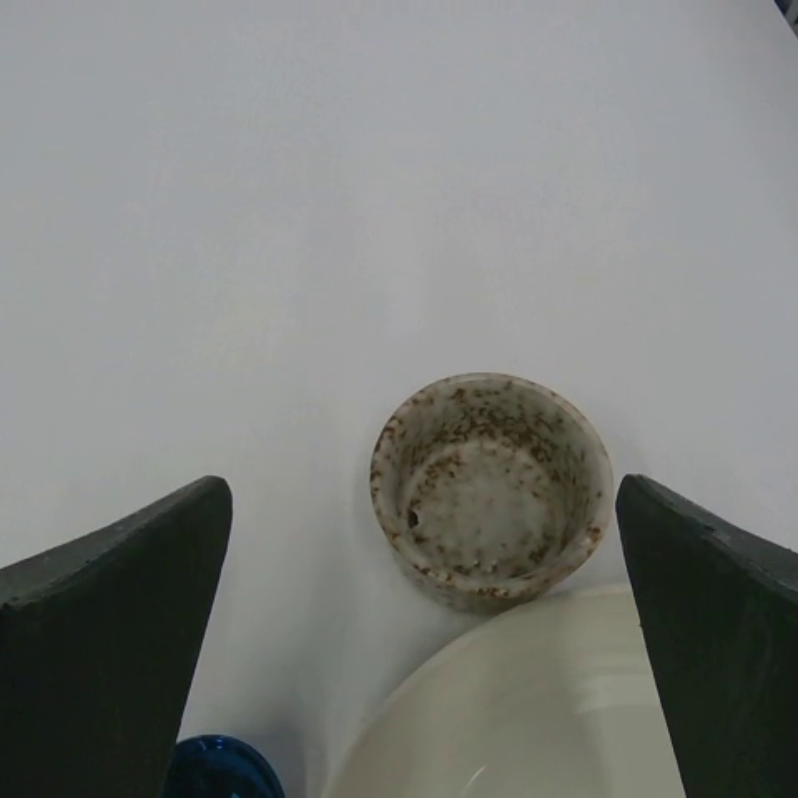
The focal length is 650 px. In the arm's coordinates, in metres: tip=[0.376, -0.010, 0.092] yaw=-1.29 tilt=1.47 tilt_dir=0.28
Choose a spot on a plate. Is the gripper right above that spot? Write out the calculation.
Plate: at (537, 705)
Spot straight below the gripper: (423, 556)
Offset right in the picture ≈ 0.034 m
Offset up in the picture ≈ -0.033 m
Picture right, in the arm's axes = (cos(yaw), sin(yaw)) = (cos(-1.29), sin(-1.29)) = (0.277, -0.961)
Picture up, in the arm's axes = (-sin(yaw), cos(yaw)) = (0.961, 0.277)
Move = offset right × picture right + offset up × picture up = 0.034 × (0.277, -0.961) + (-0.033) × (0.961, 0.277) = (-0.022, -0.042) m
Target = tip + move = (0.376, -0.010) + (-0.022, -0.042) = (0.354, -0.052) m
Distance to move = √((-0.022)² + (-0.042)²) = 0.047 m
Lined up (within 0.02 m)? 0.047 ≥ 0.02, so no
